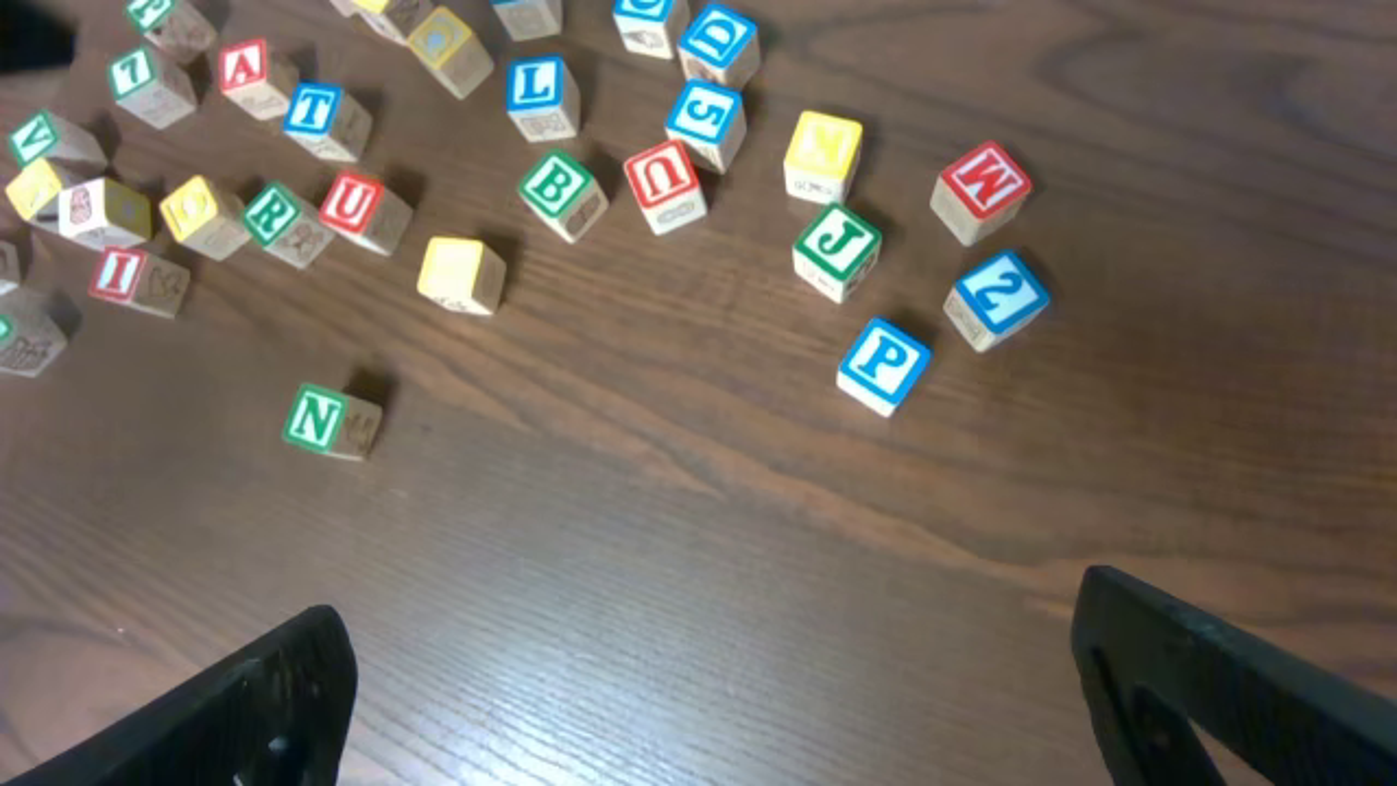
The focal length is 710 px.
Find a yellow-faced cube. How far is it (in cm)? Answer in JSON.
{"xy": [826, 143], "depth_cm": 33.3}
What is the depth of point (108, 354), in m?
0.418
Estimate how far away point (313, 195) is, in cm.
41.6
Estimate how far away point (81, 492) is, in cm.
40.2
